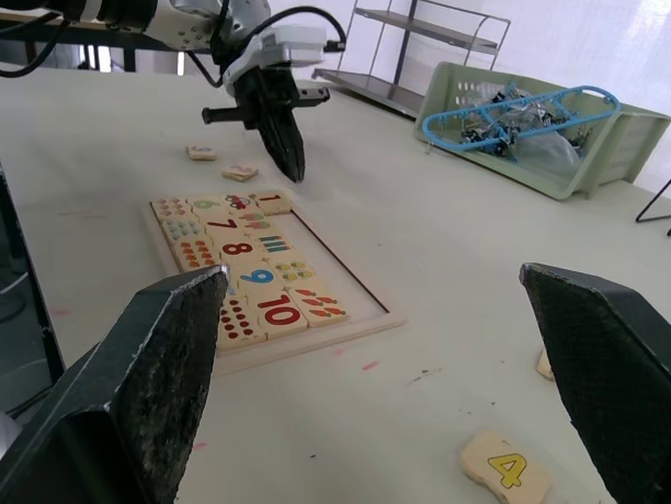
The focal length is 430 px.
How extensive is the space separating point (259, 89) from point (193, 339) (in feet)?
1.146

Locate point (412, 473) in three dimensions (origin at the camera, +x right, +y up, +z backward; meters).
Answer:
(0.034, -0.097, -0.187)

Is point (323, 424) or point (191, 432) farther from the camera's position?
point (323, 424)

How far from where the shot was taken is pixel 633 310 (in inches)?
2.75

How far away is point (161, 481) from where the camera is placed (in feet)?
0.215

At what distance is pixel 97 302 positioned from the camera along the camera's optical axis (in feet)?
0.804

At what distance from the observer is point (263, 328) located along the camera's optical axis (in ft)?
0.795

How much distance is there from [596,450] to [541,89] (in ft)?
2.708

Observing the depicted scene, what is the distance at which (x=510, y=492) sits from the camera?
18.1cm

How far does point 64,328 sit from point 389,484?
18.2 cm

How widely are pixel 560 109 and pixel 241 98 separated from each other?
1.689 ft

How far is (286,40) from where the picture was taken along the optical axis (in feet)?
1.116

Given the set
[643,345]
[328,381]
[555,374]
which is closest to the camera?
[643,345]

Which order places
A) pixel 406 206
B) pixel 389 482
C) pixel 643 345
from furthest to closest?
pixel 406 206
pixel 389 482
pixel 643 345

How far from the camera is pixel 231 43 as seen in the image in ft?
1.308

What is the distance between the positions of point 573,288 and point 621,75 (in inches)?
32.74

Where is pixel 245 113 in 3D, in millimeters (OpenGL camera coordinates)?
(-87, 132, -409)

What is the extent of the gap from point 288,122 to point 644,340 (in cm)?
37.9

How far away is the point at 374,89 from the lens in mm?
839

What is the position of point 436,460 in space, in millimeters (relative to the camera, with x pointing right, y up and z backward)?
(46, -95, -195)

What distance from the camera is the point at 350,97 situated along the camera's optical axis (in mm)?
843

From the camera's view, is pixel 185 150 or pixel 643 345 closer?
pixel 643 345

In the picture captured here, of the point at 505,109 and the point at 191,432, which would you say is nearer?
the point at 191,432
